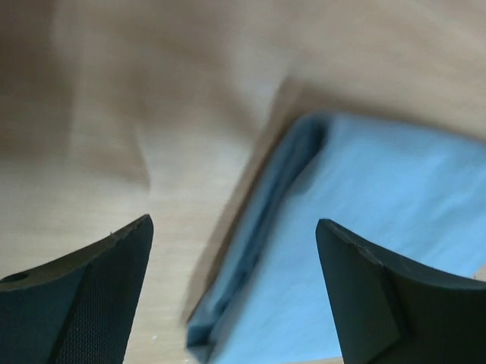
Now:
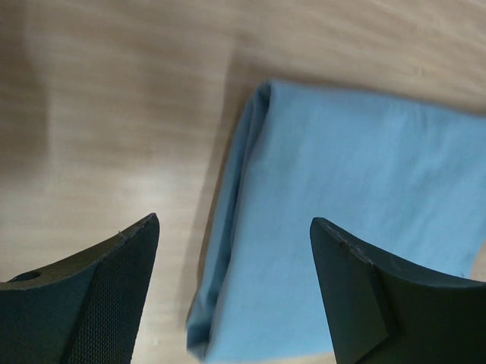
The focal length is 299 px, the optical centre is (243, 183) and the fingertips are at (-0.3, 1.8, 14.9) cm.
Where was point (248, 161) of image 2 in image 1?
[288, 189]
